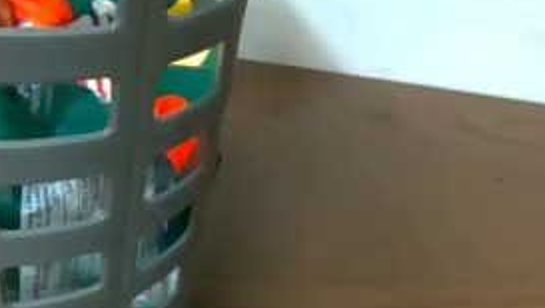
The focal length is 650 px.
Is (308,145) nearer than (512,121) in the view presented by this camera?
Yes

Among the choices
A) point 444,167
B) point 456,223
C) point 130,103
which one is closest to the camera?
point 130,103

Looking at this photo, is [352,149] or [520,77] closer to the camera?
[352,149]

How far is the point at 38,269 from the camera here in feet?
0.508

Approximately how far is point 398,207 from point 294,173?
0.257 ft

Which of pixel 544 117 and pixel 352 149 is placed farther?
pixel 544 117

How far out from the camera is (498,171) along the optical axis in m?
0.507

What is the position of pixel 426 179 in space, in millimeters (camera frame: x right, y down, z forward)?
(117, 19, 482)

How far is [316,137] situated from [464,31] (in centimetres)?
19.2

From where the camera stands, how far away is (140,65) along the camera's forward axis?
127 millimetres

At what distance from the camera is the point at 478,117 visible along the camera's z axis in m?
0.586

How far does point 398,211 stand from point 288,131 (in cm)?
12.2

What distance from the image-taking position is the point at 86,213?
0.502 ft

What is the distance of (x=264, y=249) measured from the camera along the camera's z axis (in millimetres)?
391

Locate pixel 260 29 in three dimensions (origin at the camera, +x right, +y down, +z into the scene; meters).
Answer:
(-0.009, -0.115, 0.612)

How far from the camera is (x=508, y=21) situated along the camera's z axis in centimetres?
58.8

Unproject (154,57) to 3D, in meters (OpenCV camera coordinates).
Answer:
(-0.022, -0.018, 0.129)

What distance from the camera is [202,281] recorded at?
36.0 centimetres

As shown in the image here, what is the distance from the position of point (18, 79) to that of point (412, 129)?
1.519ft

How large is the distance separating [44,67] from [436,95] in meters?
0.534

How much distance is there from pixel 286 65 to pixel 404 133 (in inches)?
5.73

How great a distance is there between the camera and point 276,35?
615 mm

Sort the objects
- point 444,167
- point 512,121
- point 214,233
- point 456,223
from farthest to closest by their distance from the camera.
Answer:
1. point 512,121
2. point 444,167
3. point 456,223
4. point 214,233
